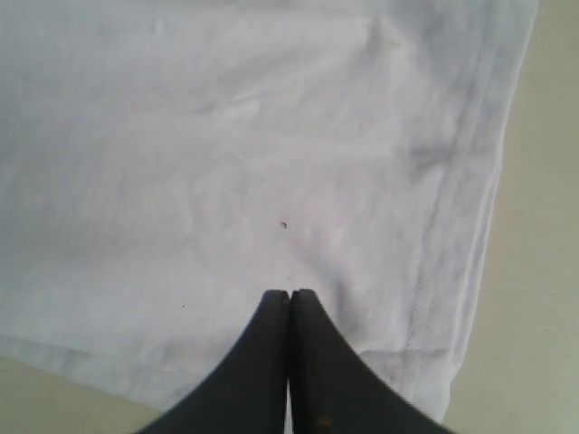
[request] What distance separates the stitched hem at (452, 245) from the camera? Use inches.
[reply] approximately 8.4 in
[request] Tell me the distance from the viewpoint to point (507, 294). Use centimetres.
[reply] approximately 21.3 cm
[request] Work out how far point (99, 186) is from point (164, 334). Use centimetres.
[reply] approximately 7.7 cm
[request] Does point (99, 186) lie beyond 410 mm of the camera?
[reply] no
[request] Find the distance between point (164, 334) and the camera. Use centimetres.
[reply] approximately 21.3 cm
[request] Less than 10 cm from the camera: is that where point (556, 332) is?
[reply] no
